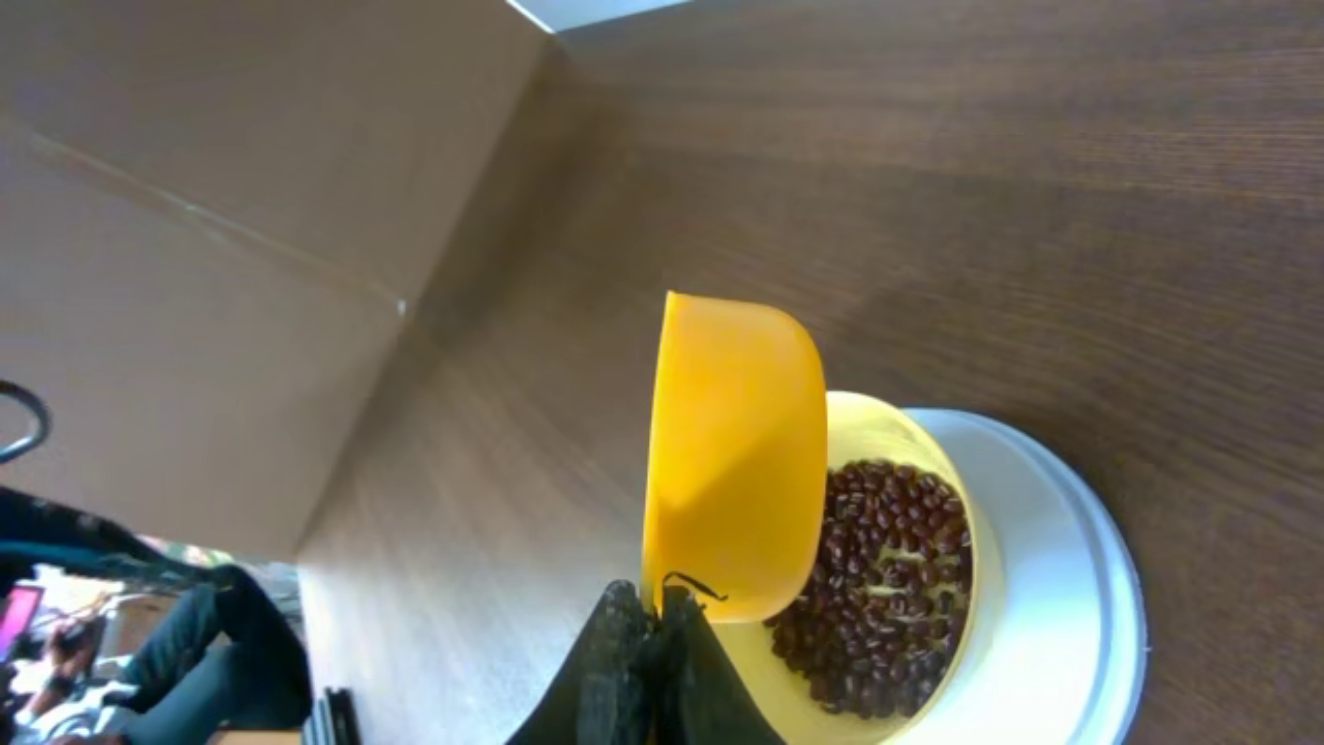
Q1. Checking: how far is the bowl at (871, 431) from the bright yellow scoop at (737, 452)? Answer in a sentence.
A1. The distance of the bowl at (871, 431) from the bright yellow scoop at (737, 452) is about 15.0cm.

Q2. Can the hand, opened 6cm, get around the bright yellow scoop at (737, 452)? True or false?
A2. true

Q3. Now determine: the bowl at (871, 431) or the bright yellow scoop at (737, 452), which is farther from the camera? Answer in a sentence.
A3. When the bowl at (871, 431) and the bright yellow scoop at (737, 452) are compared by camera distance, the farther is the bowl.

Q4. I need the length of the bright yellow scoop at (737, 452). Answer in a sentence.
A4. The length of the bright yellow scoop at (737, 452) is about 5.7cm.

